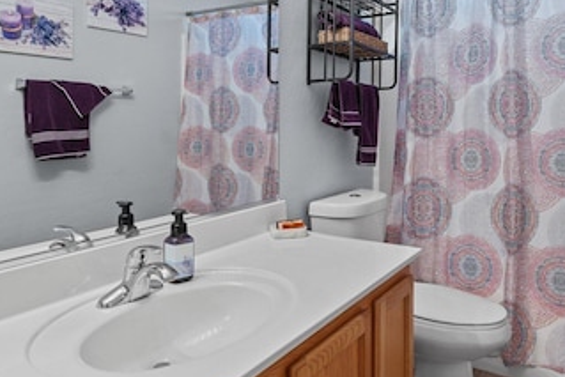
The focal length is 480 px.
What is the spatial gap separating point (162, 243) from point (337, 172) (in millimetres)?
1002

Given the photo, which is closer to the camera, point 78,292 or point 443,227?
point 78,292

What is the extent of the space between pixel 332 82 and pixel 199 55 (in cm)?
70

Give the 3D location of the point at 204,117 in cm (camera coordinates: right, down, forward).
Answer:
(-22, -21, 138)

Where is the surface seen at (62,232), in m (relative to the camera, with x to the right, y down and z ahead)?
(-0.47, 0.09, 1.09)

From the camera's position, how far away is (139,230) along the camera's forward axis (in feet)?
4.03

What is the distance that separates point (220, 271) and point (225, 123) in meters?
0.46

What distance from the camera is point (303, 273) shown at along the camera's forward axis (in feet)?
4.03

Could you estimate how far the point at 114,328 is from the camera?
3.29 ft

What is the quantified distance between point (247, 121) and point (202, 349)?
0.72 m

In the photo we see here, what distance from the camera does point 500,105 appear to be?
193 cm

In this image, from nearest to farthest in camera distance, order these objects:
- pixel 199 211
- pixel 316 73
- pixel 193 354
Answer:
pixel 193 354 < pixel 199 211 < pixel 316 73

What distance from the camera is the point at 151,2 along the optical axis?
1.17 metres

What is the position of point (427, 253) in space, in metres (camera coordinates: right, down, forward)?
(0.67, 0.29, 2.19)

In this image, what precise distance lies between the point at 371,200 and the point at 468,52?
0.80 meters

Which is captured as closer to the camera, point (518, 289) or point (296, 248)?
point (296, 248)

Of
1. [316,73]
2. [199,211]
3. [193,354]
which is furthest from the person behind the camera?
[316,73]

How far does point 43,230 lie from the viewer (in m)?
1.06

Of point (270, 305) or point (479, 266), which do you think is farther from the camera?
point (479, 266)

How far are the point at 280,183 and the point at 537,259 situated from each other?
3.72 feet

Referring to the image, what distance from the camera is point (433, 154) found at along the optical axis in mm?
2124

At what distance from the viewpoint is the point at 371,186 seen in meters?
2.38

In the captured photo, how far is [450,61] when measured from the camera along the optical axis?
2.03 m
